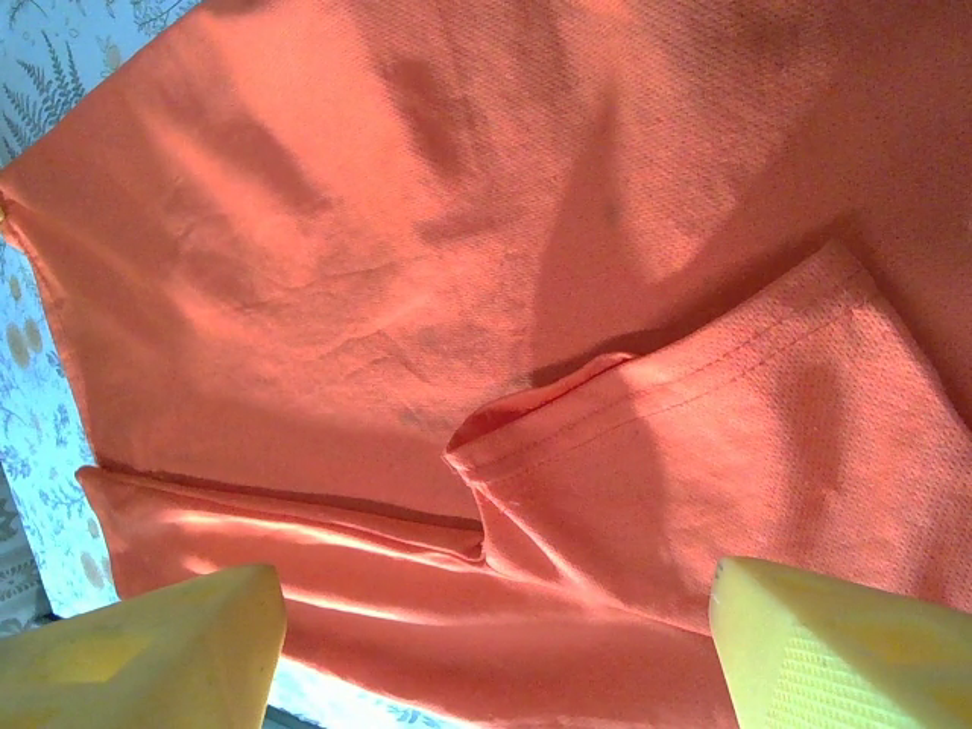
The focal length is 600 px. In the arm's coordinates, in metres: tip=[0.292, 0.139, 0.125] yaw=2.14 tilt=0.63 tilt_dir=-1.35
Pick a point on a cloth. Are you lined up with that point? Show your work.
Cloth: at (670, 227)
Spot straight below the gripper: (697, 405)
Error right in the image ≈ -0.011 m
Error up in the image ≈ 0.055 m
Image right, in the arm's axes = (cos(yaw), sin(yaw)) = (cos(2.14), sin(2.14)) = (-0.539, 0.842)
Image up, in the arm's axes = (-sin(yaw), cos(yaw)) = (-0.842, -0.539)
Move = error right × image right + error up × image up = -0.011 × (-0.539, 0.842) + 0.055 × (-0.842, -0.539) = (-0.040, -0.039) m
Target = tip + move = (0.292, 0.139) + (-0.040, -0.039) = (0.252, 0.100) m
Distance to move = √((-0.040)² + (-0.039)²) = 0.056 m
Lined up (within 0.02 m)? 0.056 ≥ 0.02, so no
